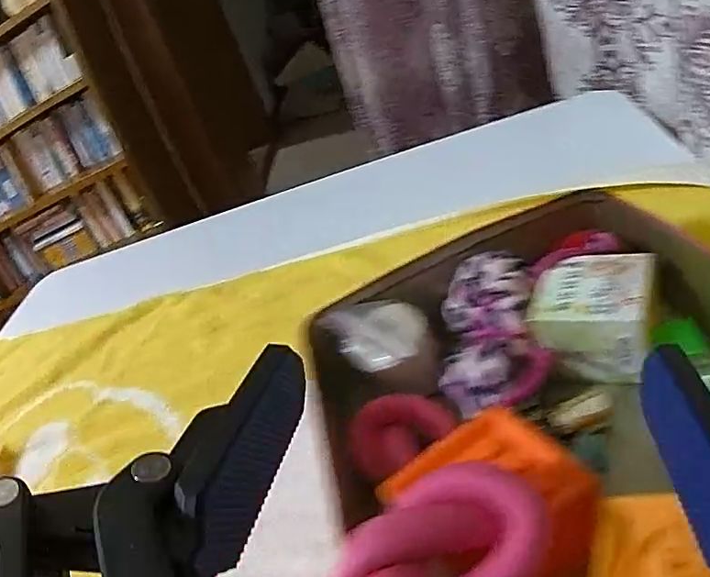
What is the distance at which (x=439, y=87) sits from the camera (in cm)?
68.7

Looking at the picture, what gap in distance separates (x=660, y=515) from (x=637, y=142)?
1.166ft

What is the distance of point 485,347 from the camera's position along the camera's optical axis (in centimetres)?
24.2

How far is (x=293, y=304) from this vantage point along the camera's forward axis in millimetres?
409

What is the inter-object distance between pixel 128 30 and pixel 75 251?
0.71m

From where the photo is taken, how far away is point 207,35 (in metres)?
2.07

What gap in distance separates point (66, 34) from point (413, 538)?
1567 millimetres

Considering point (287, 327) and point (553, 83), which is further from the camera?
point (553, 83)

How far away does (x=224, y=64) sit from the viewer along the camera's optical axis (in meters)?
2.22

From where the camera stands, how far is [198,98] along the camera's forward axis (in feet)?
5.55

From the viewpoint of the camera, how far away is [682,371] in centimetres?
9.3

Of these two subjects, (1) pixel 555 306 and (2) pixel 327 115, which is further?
(2) pixel 327 115

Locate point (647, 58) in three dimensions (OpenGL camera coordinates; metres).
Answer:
(0.249, 0.197, -0.410)

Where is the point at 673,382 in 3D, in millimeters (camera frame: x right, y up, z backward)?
(57, -19, -91)

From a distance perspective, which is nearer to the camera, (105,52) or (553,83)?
(553,83)

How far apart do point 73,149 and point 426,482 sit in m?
1.66

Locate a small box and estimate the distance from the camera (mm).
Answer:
(593,314), 220 mm

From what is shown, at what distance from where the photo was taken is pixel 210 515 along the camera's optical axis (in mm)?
79

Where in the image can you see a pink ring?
[447, 543]
